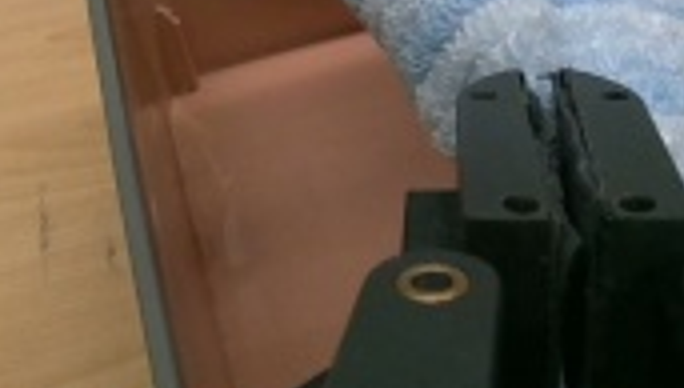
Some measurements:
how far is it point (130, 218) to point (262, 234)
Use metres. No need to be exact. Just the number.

0.10

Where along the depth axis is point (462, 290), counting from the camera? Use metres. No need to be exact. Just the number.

0.07

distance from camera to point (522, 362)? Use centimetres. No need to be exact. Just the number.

8

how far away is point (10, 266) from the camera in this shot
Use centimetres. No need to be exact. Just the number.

31

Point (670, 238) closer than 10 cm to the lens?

Yes

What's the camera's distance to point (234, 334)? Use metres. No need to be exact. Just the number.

0.28

